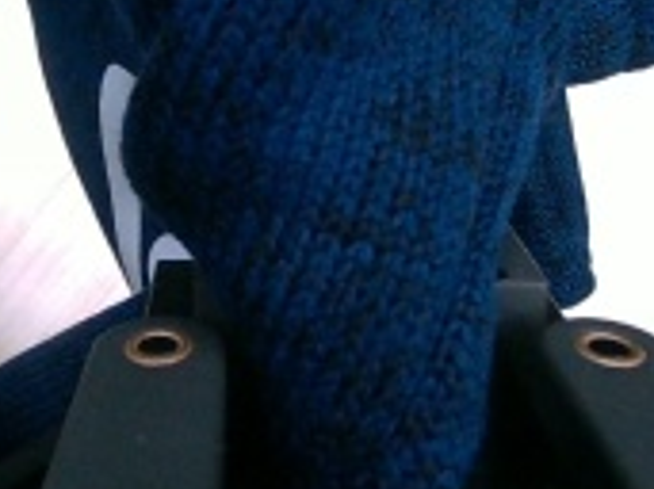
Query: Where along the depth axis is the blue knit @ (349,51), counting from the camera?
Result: As far as I can tell, the blue knit @ (349,51) is 0.075 m from the camera.
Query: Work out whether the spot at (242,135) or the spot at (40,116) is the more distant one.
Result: Comparing the spot at (40,116) and the spot at (242,135), the more distant object is the spot at (40,116).
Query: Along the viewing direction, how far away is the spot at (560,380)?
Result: The distance between the lens and the spot at (560,380) is 0.075 m.
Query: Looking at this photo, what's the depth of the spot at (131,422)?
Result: The camera sees the spot at (131,422) at a depth of 0.066 m.
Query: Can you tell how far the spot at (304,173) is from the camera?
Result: In camera coordinates, the spot at (304,173) has a depth of 0.075 m.
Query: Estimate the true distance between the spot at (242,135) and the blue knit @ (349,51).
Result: The distance from the spot at (242,135) to the blue knit @ (349,51) is 0.012 m.
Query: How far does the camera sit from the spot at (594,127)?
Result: The range from the camera to the spot at (594,127) is 0.418 m.
